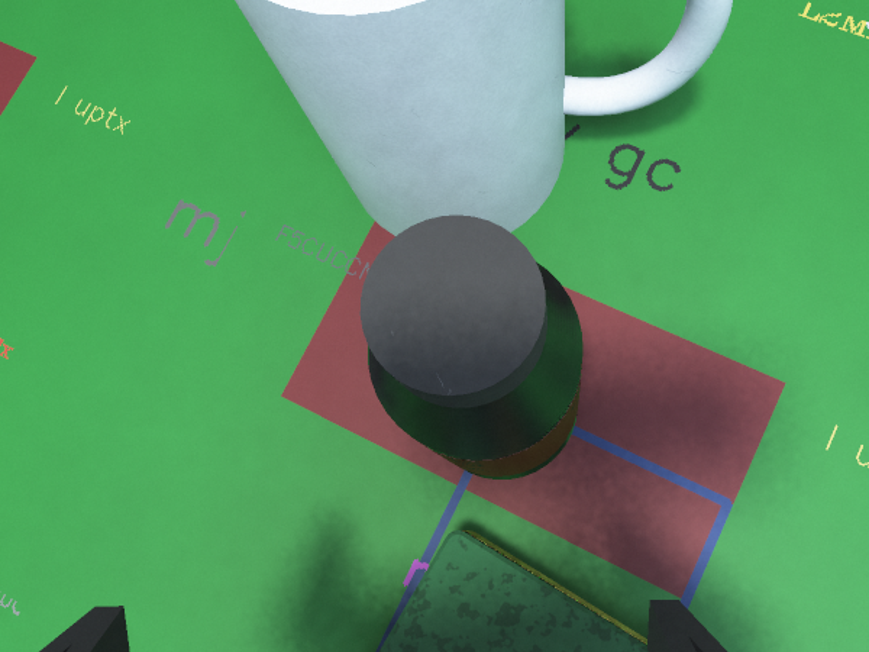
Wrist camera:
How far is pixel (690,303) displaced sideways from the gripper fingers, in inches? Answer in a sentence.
To line the gripper up with pixel (690,303), it needs to move 2.9 inches to the right.
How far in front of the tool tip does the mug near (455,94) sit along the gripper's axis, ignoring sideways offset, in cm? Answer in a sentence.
The mug near (455,94) lies ahead of the gripper tips, along the gripper axis, by 7.6 centimeters.
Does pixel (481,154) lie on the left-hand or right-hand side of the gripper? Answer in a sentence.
To line up with pixel (481,154), the gripper must shift right.
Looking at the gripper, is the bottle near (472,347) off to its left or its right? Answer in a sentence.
The bottle near (472,347) is positioned to the gripper's right.
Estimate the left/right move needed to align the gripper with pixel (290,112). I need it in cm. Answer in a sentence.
Relative to the jaws, the side-to-side position of pixel (290,112) is 4.5 centimeters to the left.
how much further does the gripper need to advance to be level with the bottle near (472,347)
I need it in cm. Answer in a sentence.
The forward distance from the fingertips along the gripper's pointing direction to the bottle near (472,347) is 3.1 centimeters.
